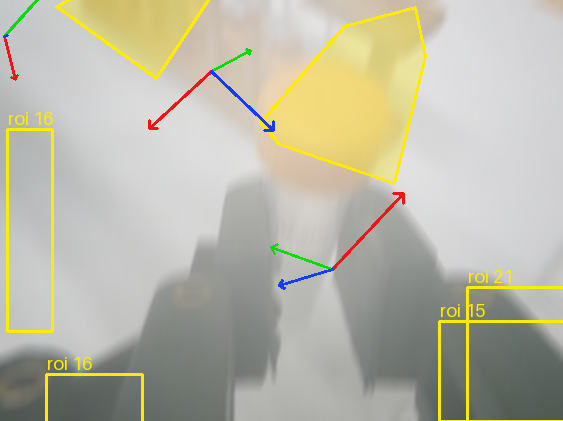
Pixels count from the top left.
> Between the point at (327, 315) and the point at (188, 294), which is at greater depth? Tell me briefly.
The point at (327, 315) is farther.
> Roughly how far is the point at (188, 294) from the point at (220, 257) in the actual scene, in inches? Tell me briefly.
Around 0.3 inches.
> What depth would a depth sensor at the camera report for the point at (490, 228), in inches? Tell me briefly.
It's roughly 10.1 inches from the lens.
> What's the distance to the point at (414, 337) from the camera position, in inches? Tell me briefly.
Around 3.2 inches.
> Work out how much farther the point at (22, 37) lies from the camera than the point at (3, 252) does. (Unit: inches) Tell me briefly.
Estimated 3.7 inches.
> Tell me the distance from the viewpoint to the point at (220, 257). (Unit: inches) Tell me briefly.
The depth is 3.0 inches.
